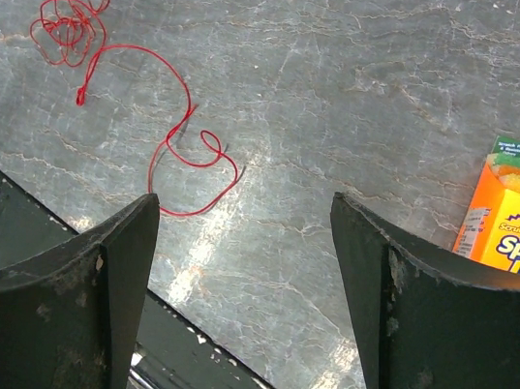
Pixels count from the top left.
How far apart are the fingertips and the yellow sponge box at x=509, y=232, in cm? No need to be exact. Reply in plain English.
That's about 16 centimetres.

